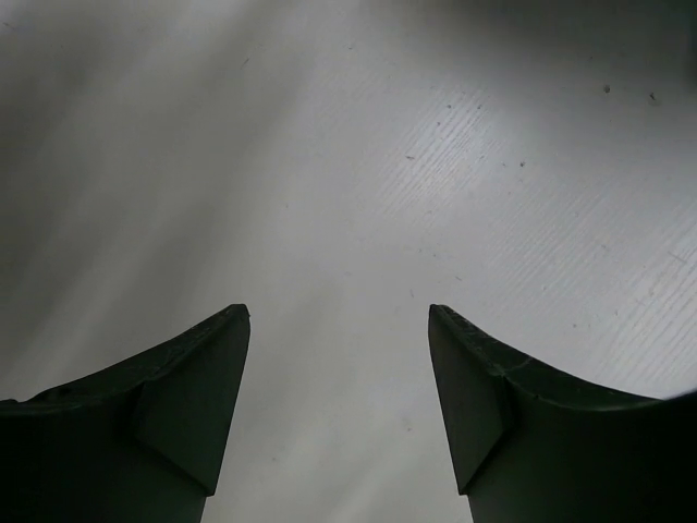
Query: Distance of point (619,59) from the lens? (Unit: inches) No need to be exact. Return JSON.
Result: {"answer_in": 11}
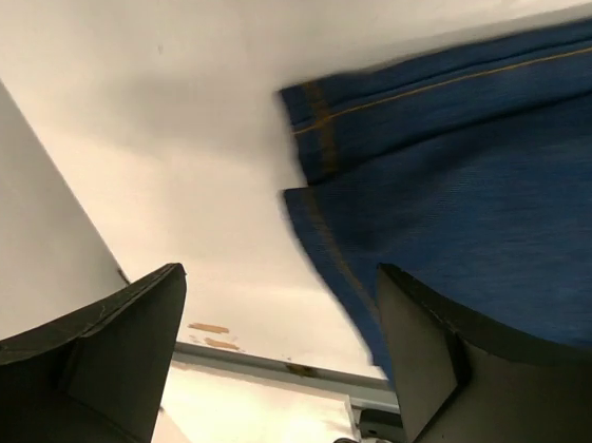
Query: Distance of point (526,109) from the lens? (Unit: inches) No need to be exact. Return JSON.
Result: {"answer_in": 5}
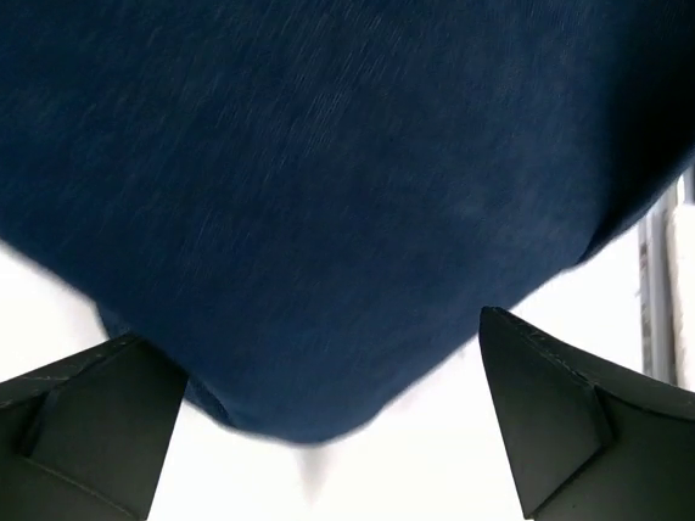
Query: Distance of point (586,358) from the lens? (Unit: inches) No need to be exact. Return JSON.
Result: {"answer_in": 4}
